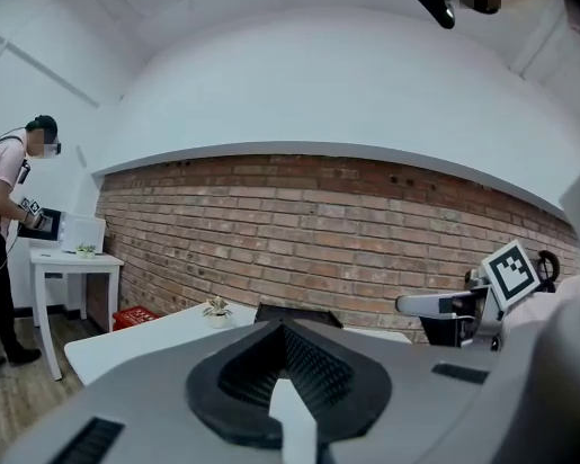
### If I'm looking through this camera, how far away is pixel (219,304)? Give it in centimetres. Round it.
About 46 centimetres.

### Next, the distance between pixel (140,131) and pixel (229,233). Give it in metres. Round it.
About 1.07 metres.

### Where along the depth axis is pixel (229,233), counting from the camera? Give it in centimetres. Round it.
About 75 centimetres.

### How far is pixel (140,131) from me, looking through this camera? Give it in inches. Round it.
About 33 inches.

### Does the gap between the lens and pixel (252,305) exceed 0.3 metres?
Yes.

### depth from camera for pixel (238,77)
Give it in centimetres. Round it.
About 74 centimetres.

